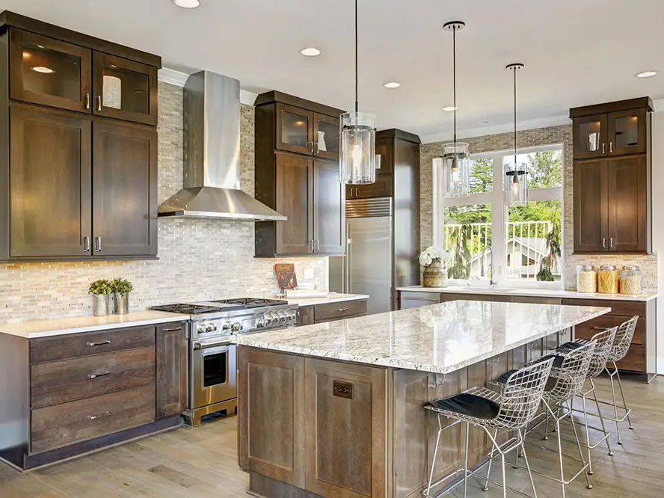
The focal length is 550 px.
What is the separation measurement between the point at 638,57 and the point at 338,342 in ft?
11.8

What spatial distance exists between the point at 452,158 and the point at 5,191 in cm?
288

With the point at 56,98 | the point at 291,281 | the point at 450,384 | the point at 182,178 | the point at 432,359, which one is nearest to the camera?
the point at 432,359

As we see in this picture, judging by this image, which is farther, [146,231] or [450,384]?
[146,231]

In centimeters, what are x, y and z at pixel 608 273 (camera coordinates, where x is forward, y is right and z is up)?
(585, 295, -26)

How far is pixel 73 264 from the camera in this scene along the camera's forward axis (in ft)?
13.4

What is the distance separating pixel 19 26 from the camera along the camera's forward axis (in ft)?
11.6

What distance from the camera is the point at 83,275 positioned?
413 centimetres

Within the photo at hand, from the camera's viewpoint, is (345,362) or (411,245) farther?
(411,245)

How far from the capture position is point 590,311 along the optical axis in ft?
13.7

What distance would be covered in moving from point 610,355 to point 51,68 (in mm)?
4413

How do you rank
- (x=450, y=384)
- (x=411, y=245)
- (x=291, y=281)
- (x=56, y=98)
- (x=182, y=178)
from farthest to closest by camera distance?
1. (x=411, y=245)
2. (x=291, y=281)
3. (x=182, y=178)
4. (x=56, y=98)
5. (x=450, y=384)

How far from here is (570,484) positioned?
123 inches

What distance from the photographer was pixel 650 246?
19.2 feet

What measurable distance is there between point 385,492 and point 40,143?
10.0 feet

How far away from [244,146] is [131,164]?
141cm

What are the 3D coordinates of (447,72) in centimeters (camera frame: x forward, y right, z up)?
(477, 101, 153)

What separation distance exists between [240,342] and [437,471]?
1219mm

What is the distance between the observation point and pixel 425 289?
22.5ft

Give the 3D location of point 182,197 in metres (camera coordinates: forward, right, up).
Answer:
(4.60, -1.25, 0.44)

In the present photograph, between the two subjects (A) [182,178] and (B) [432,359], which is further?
(A) [182,178]

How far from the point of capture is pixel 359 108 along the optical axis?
234 inches

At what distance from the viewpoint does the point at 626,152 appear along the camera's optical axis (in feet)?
19.0
